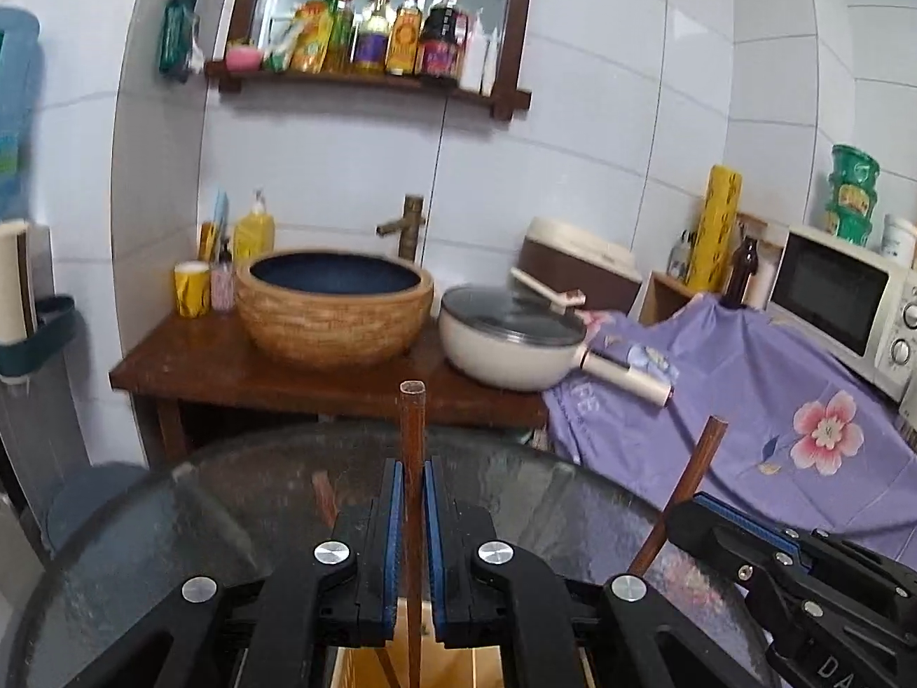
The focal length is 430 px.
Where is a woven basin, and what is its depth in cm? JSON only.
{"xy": [316, 309], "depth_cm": 65.2}
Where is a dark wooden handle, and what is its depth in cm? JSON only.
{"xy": [714, 433], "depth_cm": 12.0}
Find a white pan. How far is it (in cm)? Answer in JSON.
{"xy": [504, 338], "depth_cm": 69.3}
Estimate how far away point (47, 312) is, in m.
0.540
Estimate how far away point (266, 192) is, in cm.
95.9
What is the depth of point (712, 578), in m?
0.390
